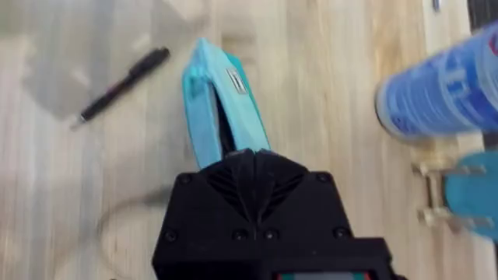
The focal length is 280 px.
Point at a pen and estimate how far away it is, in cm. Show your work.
Position in the image: (158, 55)
Endpoints: (75, 122), (166, 49)
Apparent size = √((166 − 75)² + (122 − 49)²) = 117 px
Actual size ≈ 13.8 cm
Distance from the camera = focal length × actual size ÷ apparent size = 280 × 13.8 ÷ 117 = 33.0 cm
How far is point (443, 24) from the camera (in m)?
0.46
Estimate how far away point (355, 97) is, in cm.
40.7
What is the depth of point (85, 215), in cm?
32.2
